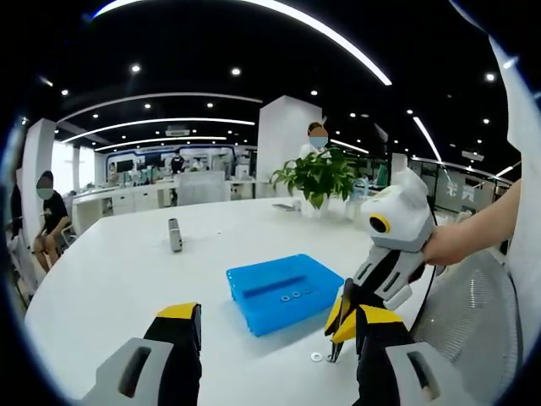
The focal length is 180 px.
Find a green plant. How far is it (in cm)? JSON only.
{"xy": [316, 175], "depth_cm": 69.1}
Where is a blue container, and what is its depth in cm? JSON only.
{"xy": [276, 293], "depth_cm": 31.2}
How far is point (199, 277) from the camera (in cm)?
34.1
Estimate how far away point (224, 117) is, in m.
4.012
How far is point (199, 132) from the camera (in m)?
4.341
